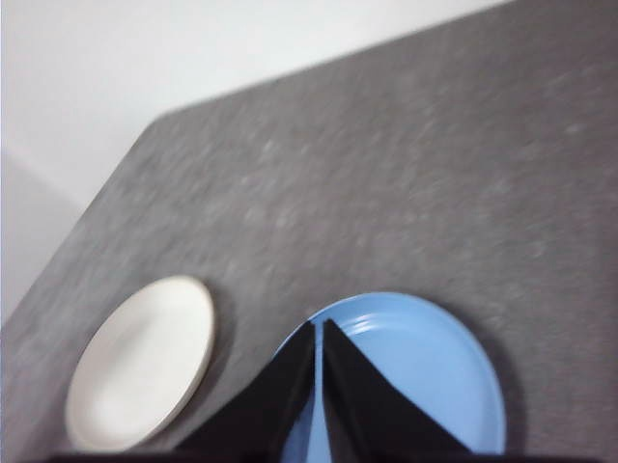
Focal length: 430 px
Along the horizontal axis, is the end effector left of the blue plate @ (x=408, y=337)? yes
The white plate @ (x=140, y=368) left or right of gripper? left
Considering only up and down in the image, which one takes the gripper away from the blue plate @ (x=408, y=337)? up
